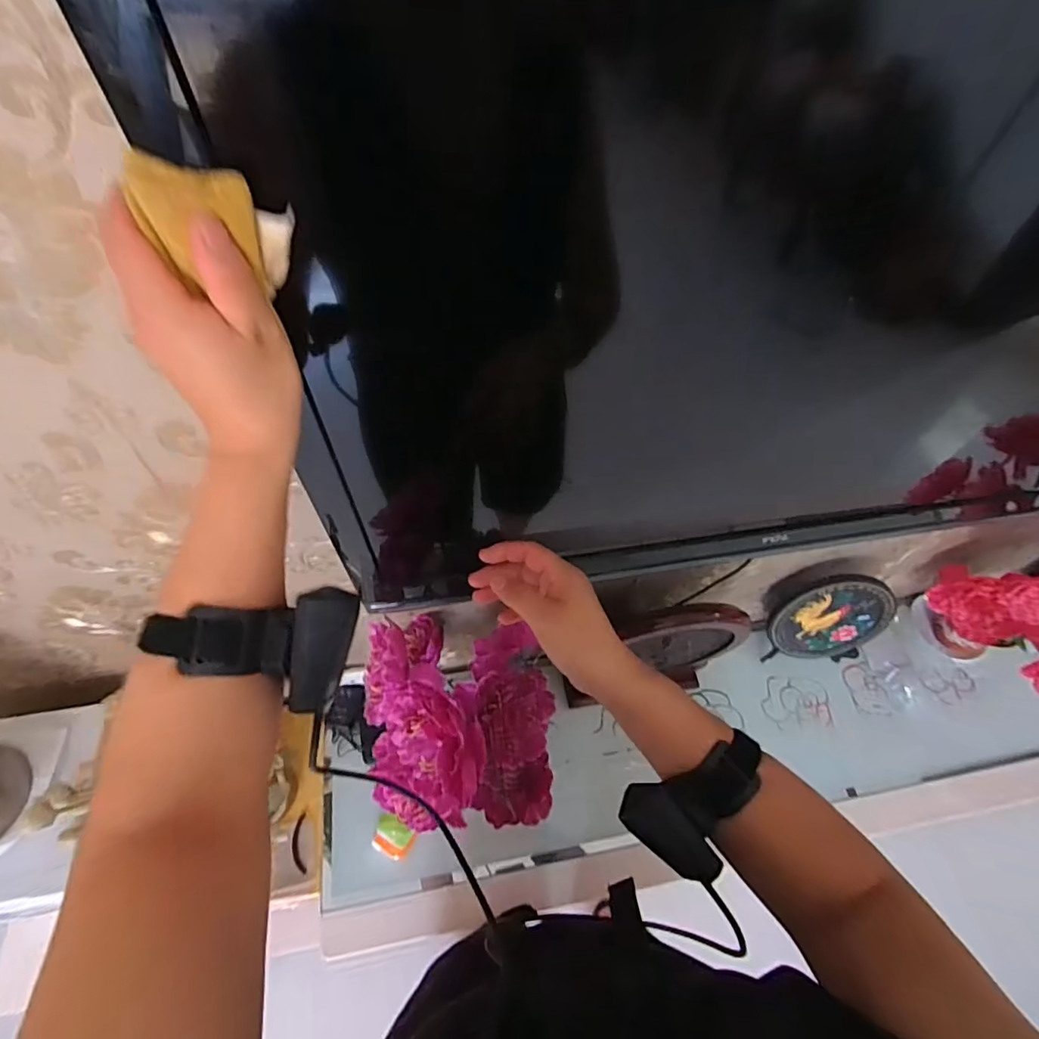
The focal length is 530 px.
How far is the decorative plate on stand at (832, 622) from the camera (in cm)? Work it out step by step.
Opposite edges: (772, 652), (890, 589)
Physical span ≈ 24.8 cm
Span in pixels = sqrt((890 - 772)^2 + (652 - 589)^2) = 134 px
Distance = focal length * physical span / span in pixels = 530 * 24.8 / 134 = 98.1 cm
